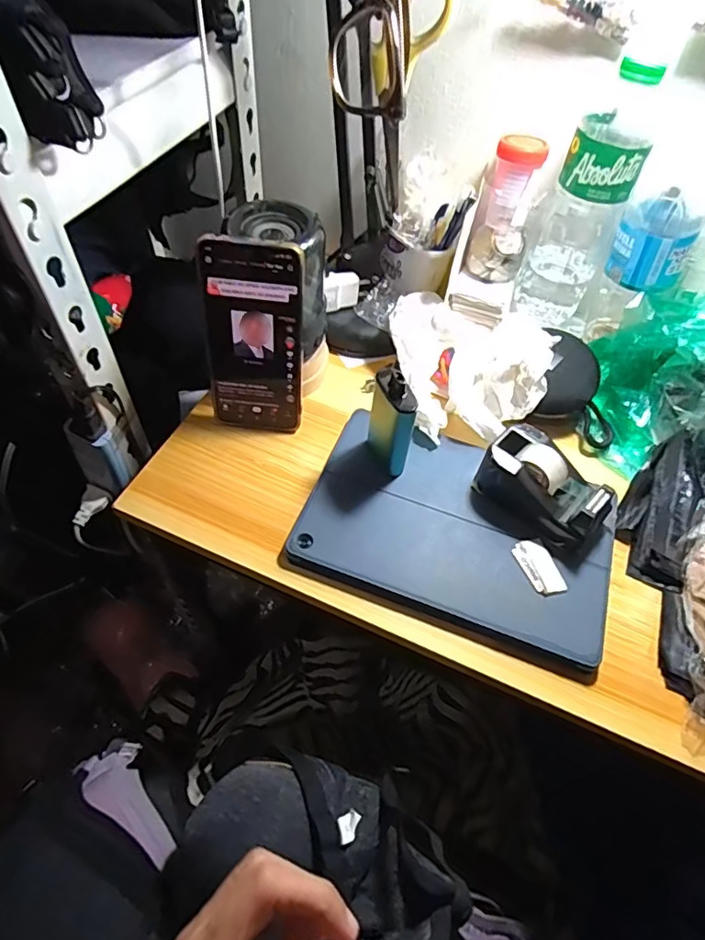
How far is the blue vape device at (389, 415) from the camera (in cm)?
42.0
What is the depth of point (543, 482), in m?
0.401
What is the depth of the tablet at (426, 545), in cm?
42.7
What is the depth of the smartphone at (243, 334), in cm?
43.2
